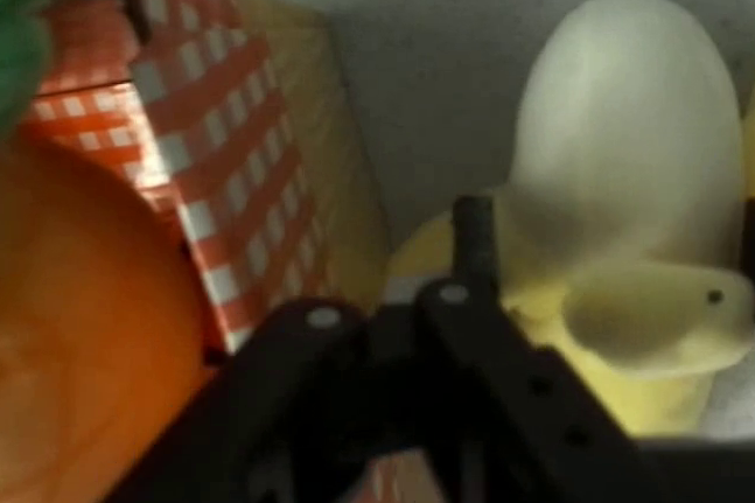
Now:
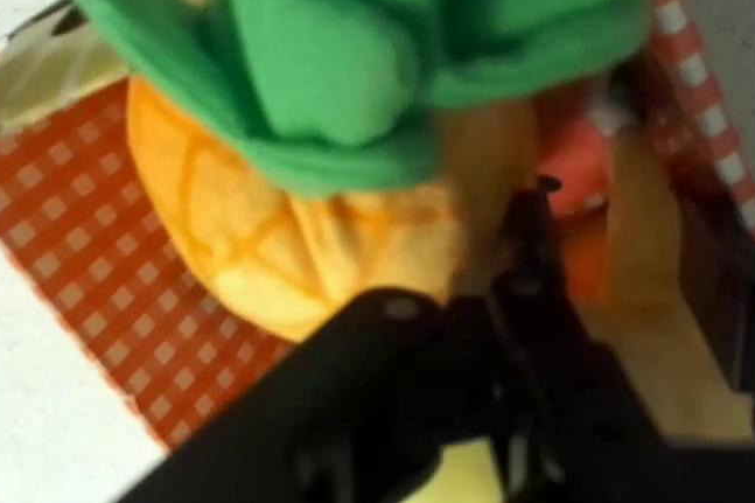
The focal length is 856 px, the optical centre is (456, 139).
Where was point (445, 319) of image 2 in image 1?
on the gripper
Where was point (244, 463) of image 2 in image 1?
on the gripper
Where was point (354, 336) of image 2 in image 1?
on the gripper
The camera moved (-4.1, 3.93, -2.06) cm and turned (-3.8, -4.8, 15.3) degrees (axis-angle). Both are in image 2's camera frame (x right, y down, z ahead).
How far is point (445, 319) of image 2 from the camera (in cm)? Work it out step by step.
In image 1: it moves with the camera, so can't triangulate
Depth by eye ≈ 12.4 cm
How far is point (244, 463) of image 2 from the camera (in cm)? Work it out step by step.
In image 1: it moves with the camera, so can't triangulate
Depth by eye ≈ 9.0 cm
